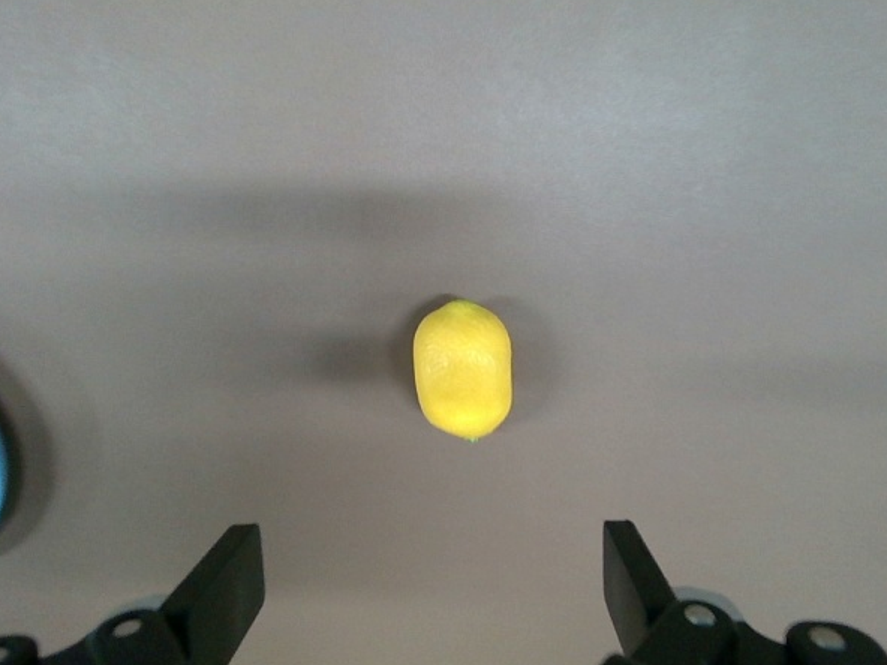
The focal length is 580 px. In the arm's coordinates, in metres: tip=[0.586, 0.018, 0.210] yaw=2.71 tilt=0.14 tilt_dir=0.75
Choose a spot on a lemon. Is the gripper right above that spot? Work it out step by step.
Lemon: pixel (460, 345)
Going straight down, the gripper lands at: (465, 355)
Error right in the image ≈ -0.003 m
Error up in the image ≈ 0.005 m
Image right, in the arm's axes = (cos(yaw), sin(yaw)) = (cos(2.71), sin(2.71)) = (-0.908, 0.418)
Image up, in the arm's axes = (-sin(yaw), cos(yaw)) = (-0.418, -0.908)
Move = error right · image right + error up · image up = -0.003 · (-0.908, 0.418) + 0.005 · (-0.418, -0.908) = (0.001, -0.006) m
Target = tip + move = (0.586, 0.018) + (0.001, -0.006) = (0.587, 0.012) m
Distance to move = √(0.001² + (-0.006)²) = 0.006 m
Lined up (within 0.02 m)? 0.006 < 0.02, so yes
